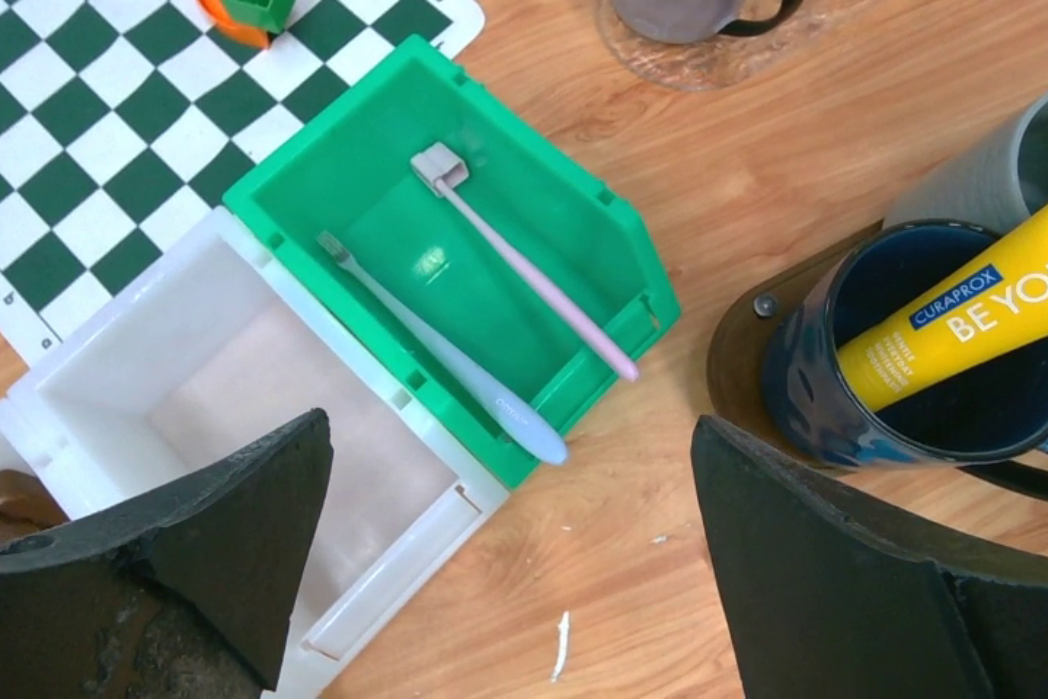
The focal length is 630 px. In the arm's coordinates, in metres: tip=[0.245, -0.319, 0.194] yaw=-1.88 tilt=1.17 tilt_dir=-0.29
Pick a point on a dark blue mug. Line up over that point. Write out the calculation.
Dark blue mug: at (987, 415)
Going straight down, the gripper lands at: (524, 481)
Gap right in the image ≈ 0.176 m
Gap up in the image ≈ 0.020 m
Image right, in the arm's axes = (cos(yaw), sin(yaw)) = (cos(-1.88), sin(-1.88)) = (-0.304, -0.953)
Image up, in the arm's axes = (-sin(yaw), cos(yaw)) = (0.953, -0.304)
Move = gap right × image right + gap up × image up = 0.176 × (-0.304, -0.953) + 0.020 × (0.953, -0.304) = (-0.034, -0.174) m
Goal = tip + move = (0.245, -0.319) + (-0.034, -0.174) = (0.211, -0.493) m
Length of the move = √((-0.034)² + (-0.174)²) = 0.177 m
Lined up before moving (within 0.02 m)? 0.177 ≥ 0.02, so no
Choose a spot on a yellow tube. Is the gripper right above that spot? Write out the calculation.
Yellow tube: at (1038, 284)
Going straight down, the gripper lands at: (524, 481)
Gap right in the image ≈ 0.173 m
Gap up in the image ≈ 0.056 m
Image right, in the arm's axes = (cos(yaw), sin(yaw)) = (cos(-1.88), sin(-1.88)) = (-0.304, -0.953)
Image up, in the arm's axes = (-sin(yaw), cos(yaw)) = (0.953, -0.304)
Move = gap right × image right + gap up × image up = 0.173 × (-0.304, -0.953) + 0.056 × (0.953, -0.304) = (0.001, -0.182) m
Goal = tip + move = (0.245, -0.319) + (0.001, -0.182) = (0.246, -0.501) m
Length of the move = √(0.001² + (-0.182)²) = 0.182 m
Lined up (within 0.02 m)? 0.182 ≥ 0.02, so no
